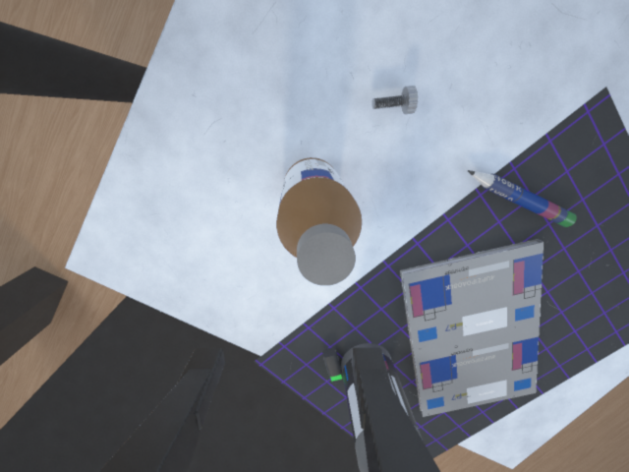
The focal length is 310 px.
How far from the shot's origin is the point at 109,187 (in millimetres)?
310

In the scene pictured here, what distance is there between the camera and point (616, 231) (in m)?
0.358

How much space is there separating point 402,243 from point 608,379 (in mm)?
393

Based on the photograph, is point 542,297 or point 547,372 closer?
point 542,297

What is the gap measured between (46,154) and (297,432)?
120.4 centimetres

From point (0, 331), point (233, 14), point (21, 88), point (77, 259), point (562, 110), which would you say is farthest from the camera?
point (0, 331)

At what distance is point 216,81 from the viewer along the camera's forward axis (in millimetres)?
280

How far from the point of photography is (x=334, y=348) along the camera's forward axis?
0.394m

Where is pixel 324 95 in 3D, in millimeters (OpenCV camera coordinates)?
(10, -132, 289)

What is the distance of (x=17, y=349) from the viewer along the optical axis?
3.728 feet

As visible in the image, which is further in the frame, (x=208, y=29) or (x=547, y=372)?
(x=547, y=372)

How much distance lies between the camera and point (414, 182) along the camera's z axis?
32.4cm

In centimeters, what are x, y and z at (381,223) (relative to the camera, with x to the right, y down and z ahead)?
(7.4, -1.4, 33.9)

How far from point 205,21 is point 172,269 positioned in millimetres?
246

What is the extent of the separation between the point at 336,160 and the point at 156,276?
0.781 ft

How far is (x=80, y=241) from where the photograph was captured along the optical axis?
32.9cm

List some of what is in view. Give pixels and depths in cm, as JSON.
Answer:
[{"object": "book", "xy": [475, 326], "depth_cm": 38.5}, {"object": "plug", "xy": [332, 363], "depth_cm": 38.7}, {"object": "bottle", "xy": [314, 208], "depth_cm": 17.8}, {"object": "bolt", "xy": [401, 100], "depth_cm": 27.9}, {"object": "marker", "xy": [525, 199], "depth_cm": 31.9}]

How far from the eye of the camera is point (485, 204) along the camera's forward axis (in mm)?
337
